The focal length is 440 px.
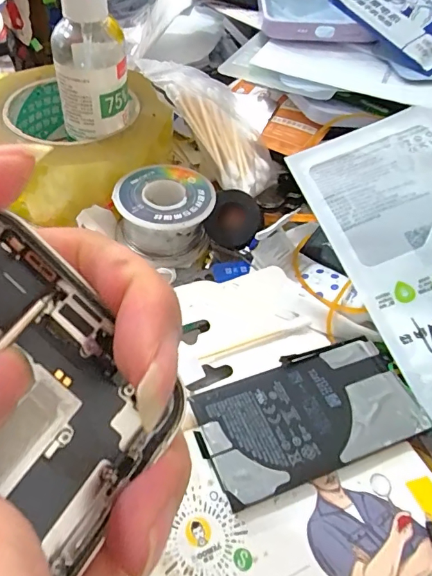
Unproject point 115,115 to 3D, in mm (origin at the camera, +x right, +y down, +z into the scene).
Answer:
(-58, -99, 237)

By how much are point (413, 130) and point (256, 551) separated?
0.208m

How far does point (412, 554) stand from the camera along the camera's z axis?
6.53 inches

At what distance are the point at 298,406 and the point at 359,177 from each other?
122 mm

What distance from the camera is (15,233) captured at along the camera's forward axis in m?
0.094

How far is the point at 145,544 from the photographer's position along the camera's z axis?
91 mm

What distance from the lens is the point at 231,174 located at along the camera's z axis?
0.250 meters

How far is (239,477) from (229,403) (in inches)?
1.10

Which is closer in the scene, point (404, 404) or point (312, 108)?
point (404, 404)

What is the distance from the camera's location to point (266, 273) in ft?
0.727

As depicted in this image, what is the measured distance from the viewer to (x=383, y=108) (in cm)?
24.6

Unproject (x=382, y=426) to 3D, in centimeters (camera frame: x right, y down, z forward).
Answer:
(6.4, 5.2, 18.6)

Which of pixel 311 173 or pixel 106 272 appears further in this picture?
pixel 311 173

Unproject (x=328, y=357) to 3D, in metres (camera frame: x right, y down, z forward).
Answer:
(0.048, 0.029, 0.202)

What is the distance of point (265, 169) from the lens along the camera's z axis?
26.0cm

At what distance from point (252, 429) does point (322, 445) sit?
0.087 feet

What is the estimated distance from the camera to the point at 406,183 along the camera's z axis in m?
0.226

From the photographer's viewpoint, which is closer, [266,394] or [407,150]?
[266,394]

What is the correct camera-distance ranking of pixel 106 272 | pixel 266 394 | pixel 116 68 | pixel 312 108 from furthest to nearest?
pixel 312 108, pixel 116 68, pixel 266 394, pixel 106 272

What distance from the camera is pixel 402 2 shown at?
276 millimetres

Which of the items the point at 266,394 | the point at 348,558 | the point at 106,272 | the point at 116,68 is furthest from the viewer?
the point at 116,68

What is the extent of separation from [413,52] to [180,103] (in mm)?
141

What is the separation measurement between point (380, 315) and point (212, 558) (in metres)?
0.121
